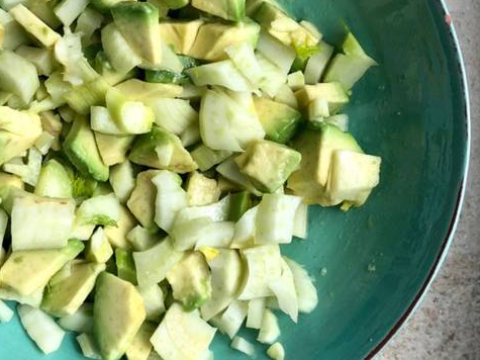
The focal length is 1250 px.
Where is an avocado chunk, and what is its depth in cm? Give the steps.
Location: (36, 267)
Opposite edges: (1, 282), (83, 246)
Size in the image = sqrt((83 - 1)^2 + (282 - 246)^2) = 90 px
Actual size: about 3.1 cm
Distance = focal length * actual size / size in the image = 1250 * 3.1 / 90 = 43.1 cm
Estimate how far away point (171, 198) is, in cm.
44.5
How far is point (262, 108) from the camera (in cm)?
45.1
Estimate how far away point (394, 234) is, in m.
0.464
